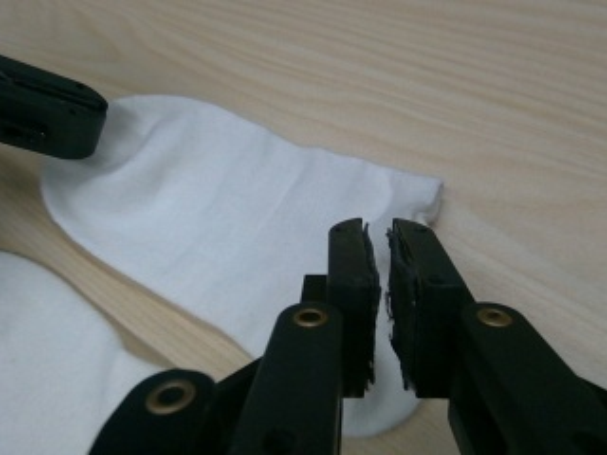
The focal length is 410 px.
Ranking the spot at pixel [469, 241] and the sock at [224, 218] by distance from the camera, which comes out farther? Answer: The sock at [224, 218]
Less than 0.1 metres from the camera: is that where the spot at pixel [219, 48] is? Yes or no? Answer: No
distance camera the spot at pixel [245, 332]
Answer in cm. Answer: Roughly 14.5 centimetres
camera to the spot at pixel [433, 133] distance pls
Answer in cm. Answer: Roughly 16.7 centimetres
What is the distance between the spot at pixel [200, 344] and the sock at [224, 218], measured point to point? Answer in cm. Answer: Roughly 5.0 centimetres
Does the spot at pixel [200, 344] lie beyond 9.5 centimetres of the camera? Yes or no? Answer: Yes
